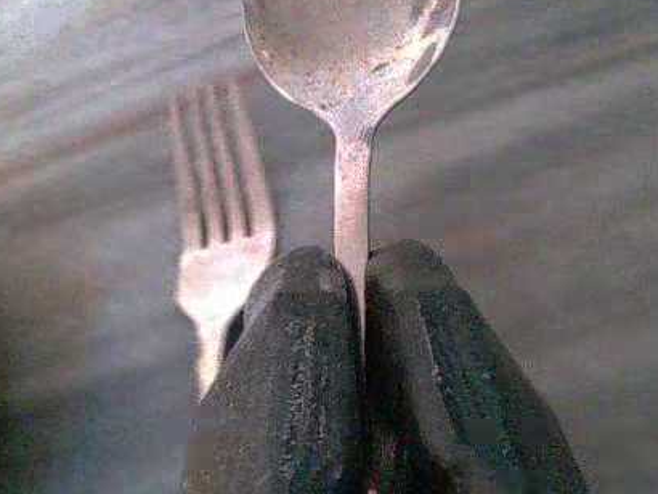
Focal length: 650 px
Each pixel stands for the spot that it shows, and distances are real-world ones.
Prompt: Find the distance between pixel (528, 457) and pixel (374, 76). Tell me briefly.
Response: 2.8 in or so.

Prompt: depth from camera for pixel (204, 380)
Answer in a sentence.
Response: It's about 4.4 in away.

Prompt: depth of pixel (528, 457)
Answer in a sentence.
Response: It's roughly 2.5 in from the lens.

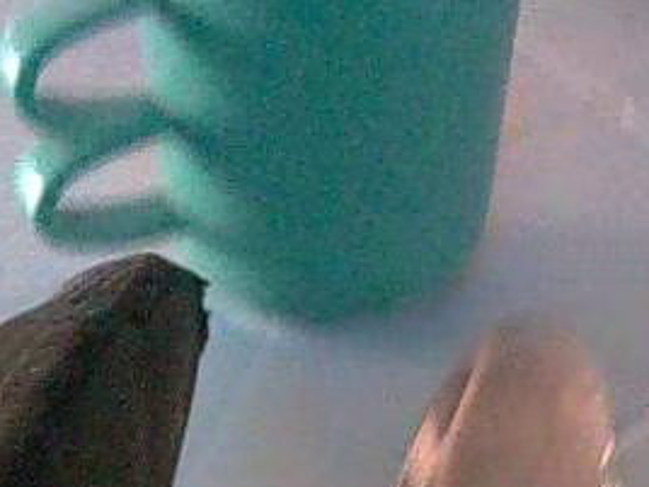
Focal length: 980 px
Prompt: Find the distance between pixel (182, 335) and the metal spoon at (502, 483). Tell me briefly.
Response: 3.6 in or so.

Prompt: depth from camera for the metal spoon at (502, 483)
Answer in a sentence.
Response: It's about 6.6 in away.

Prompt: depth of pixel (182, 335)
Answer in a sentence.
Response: It's roughly 3.8 in from the lens.

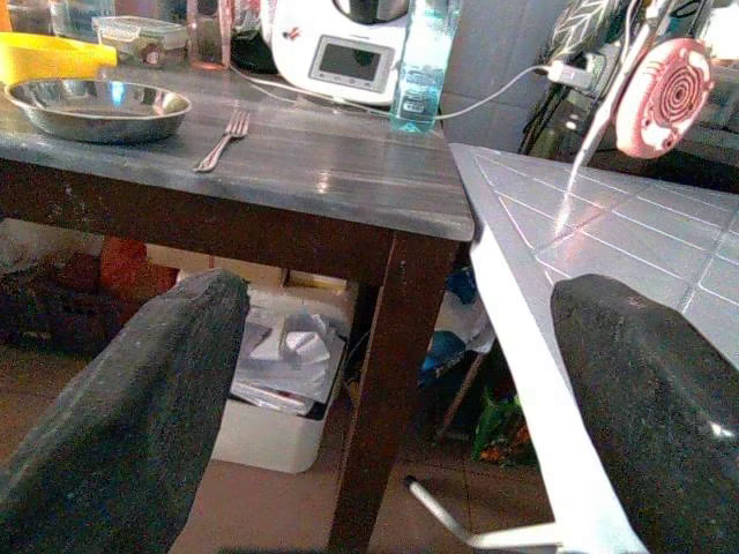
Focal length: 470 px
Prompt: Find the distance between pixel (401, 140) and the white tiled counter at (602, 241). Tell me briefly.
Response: 12.2 in or so.

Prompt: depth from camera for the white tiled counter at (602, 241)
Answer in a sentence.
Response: It's about 16.6 in away.

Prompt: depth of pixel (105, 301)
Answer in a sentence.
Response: It's roughly 41.0 in from the lens.

